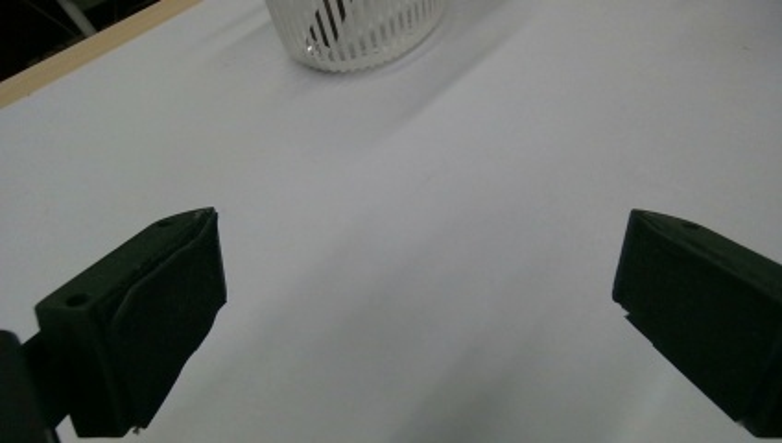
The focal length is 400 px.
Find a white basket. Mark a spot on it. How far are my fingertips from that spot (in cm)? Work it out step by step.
Where the fingertips would meet: at (427, 244), depth ≈ 11.2 cm
White basket: at (343, 35), depth ≈ 24.0 cm
Ahead = object depth - fingertip depth = 24.0 - 11.2 = 12.8 cm
Right of the fingertips ≈ -3.8 cm
Down from the fingertips ≈ -11.8 cm
Distance = √(ahead² + right² + down²) = √(12.8² + (-3.8)² + (-11.8)²) = 17.8 cm
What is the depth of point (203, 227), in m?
0.085
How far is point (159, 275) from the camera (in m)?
0.070
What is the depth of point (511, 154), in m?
0.207
